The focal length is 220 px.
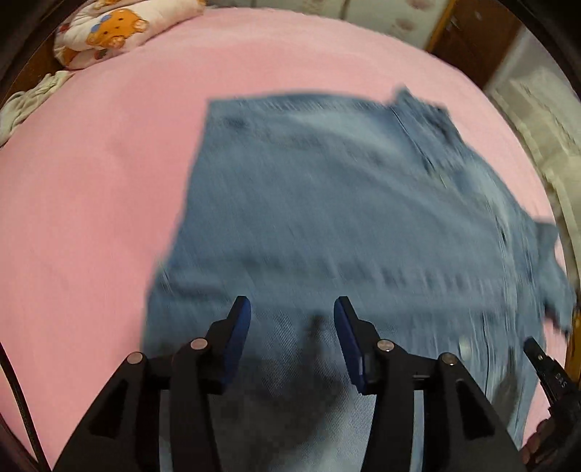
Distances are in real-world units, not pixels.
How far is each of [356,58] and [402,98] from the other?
0.552 ft

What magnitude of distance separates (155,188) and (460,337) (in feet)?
0.87

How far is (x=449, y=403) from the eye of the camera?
0.04 metres

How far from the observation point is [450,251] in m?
0.15

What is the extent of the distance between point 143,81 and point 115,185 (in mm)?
218

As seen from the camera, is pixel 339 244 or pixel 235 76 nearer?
pixel 339 244

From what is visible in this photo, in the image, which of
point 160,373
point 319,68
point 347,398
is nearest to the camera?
point 160,373

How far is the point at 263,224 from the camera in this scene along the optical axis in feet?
0.46

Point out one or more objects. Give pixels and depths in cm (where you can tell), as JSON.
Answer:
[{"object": "pink bedsheet", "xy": [90, 203]}, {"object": "bear-print quilt", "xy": [108, 32]}, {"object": "denim jacket", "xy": [326, 203], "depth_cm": 14.9}]

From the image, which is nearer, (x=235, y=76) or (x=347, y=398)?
(x=347, y=398)

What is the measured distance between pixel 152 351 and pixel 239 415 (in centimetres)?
6.2

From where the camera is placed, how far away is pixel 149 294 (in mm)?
116

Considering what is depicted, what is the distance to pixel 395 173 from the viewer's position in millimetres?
171

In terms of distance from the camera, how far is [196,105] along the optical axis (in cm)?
18.6

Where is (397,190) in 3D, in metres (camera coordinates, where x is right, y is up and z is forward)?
(0.087, 0.044, 0.163)

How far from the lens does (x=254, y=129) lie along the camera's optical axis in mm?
163

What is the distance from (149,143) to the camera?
0.16 metres

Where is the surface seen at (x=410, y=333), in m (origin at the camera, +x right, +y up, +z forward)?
(0.082, -0.060, 0.127)
